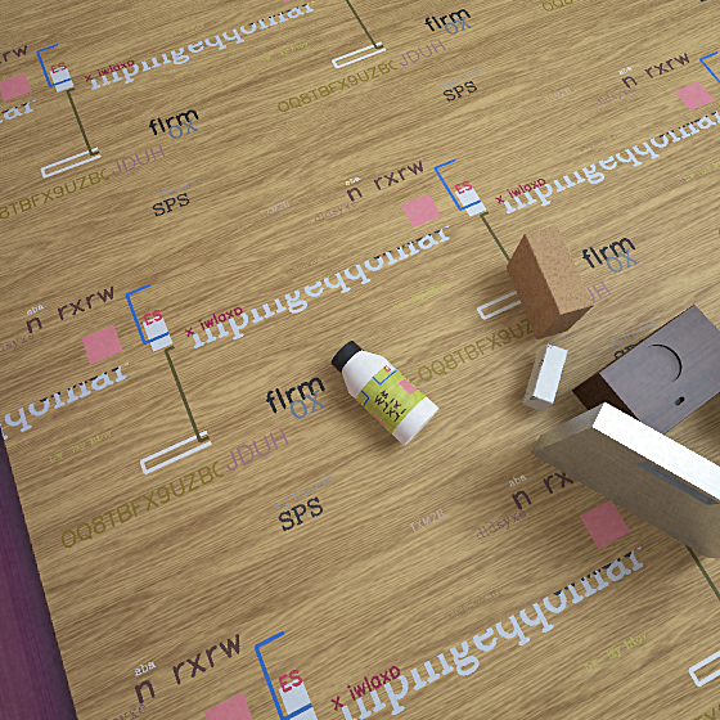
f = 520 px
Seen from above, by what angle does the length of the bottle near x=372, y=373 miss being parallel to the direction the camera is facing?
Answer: 44°.
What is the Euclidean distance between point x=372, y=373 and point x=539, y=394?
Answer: 150 mm.
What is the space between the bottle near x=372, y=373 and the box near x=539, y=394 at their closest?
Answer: 83 mm.
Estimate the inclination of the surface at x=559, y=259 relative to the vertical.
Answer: 90°.
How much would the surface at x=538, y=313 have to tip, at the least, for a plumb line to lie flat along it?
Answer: 0°.
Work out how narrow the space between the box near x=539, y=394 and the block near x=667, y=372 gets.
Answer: 21 mm.
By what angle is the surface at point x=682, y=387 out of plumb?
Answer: 89°.
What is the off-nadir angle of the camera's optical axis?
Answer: 18°.
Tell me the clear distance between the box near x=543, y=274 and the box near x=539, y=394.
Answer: 15 mm.
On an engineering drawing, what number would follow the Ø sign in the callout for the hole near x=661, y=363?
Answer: 35 mm.
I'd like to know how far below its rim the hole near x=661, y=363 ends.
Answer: 3 mm.
